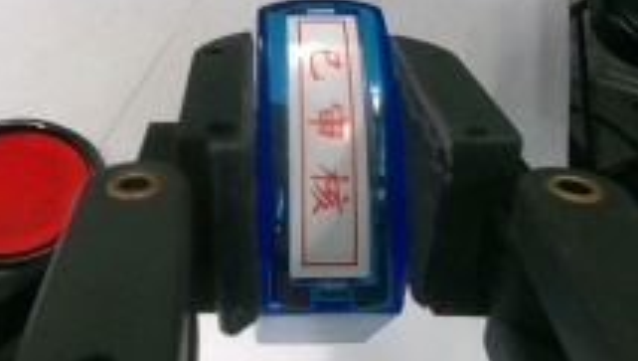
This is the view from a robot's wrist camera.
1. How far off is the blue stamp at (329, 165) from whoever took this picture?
0.094 meters
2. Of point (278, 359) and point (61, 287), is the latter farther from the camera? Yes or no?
no
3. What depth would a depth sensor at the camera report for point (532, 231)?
0.077 meters
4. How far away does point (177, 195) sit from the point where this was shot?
0.077 meters
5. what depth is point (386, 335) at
0.241 meters
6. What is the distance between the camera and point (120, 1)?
0.324 meters
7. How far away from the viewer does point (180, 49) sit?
0.311 meters
